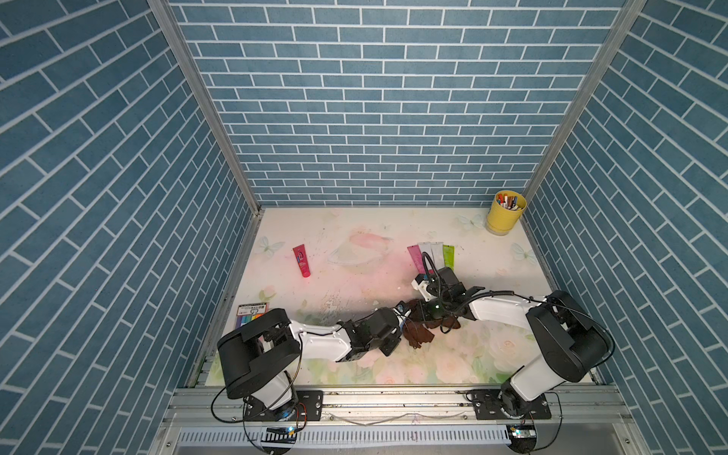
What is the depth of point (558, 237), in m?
1.032
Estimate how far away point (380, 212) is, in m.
1.223
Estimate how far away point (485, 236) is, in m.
1.145
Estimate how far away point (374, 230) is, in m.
1.157
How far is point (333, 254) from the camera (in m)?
1.077
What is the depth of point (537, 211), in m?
1.176
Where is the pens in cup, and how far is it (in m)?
(510, 202), 1.094 m
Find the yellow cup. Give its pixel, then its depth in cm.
(507, 207), 109.6 cm
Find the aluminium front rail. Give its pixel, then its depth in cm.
(427, 406), 76.8 cm
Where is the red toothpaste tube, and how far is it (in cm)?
(300, 252), 105.8 cm
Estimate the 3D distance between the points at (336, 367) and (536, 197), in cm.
102.1
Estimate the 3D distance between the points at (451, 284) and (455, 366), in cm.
26.8
